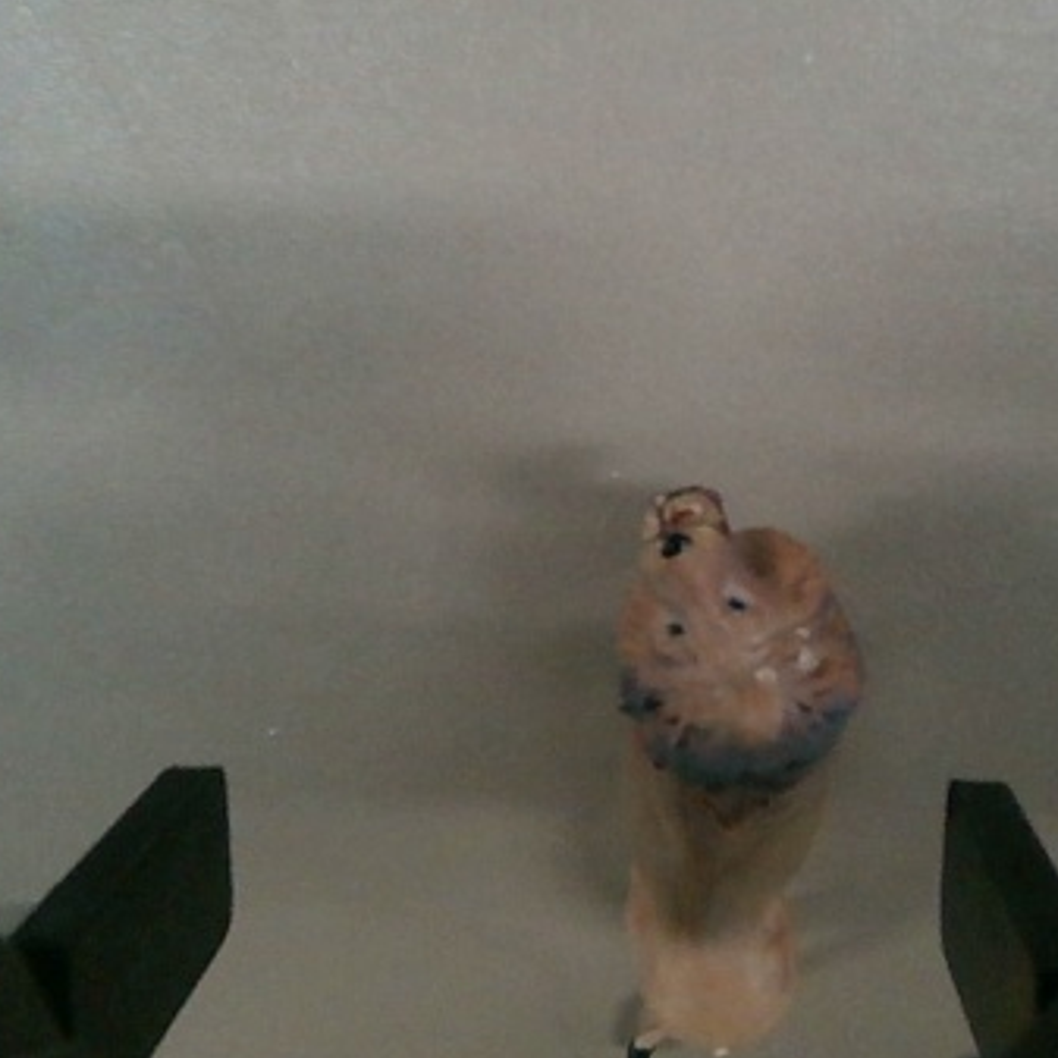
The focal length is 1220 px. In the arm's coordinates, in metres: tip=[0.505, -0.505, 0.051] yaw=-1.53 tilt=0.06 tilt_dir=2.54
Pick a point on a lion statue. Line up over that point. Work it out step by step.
Lion statue: at (723, 836)
Where the gripper would land: (619, 703)
Offset right in the picture ≈ 0.018 m
Offset up in the picture ≈ -0.001 m
Picture right, in the arm's axes = (cos(yaw), sin(yaw)) = (cos(-1.53), sin(-1.53)) = (0.041, -0.999)
Picture up, in the arm's axes = (-sin(yaw), cos(yaw)) = (0.999, 0.041)
Move = offset right · picture right + offset up · picture up = 0.018 · (0.041, -0.999) + (-0.001) · (0.999, 0.041) = (0.000, -0.018) m
Goal = tip + move = (0.505, -0.505) + (0.000, -0.018) = (0.505, -0.523) m
Length of the move = √(0.000² + (-0.018)²) = 0.018 m
Lined up already (within 0.02 m)? 0.018 < 0.02, so yes
